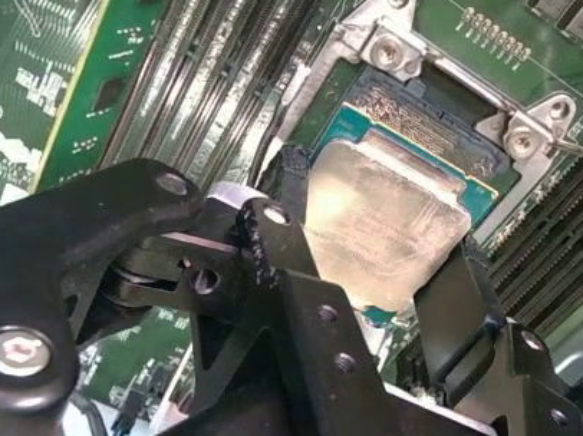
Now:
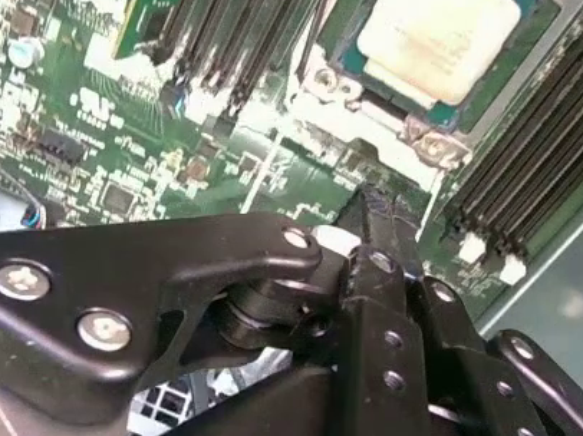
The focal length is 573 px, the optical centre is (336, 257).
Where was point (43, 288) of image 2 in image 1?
on the gripper
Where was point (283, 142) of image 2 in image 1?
hidden
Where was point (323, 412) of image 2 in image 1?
on the gripper
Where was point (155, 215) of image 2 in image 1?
hidden
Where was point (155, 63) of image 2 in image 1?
hidden
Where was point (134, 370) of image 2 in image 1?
on the gripper
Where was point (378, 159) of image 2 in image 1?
hidden
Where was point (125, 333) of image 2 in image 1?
on the gripper
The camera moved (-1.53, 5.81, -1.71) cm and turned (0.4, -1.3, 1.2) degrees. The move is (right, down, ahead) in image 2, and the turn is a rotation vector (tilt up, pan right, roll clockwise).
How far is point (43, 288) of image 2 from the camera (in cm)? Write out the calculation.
Same point in image 1: it moves with the camera, so can't triangulate
Estimated depth ~ 7.0 cm
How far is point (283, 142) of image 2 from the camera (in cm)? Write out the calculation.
Same point in image 1: hidden, so can't triangulate
Estimated depth ~ 21.7 cm
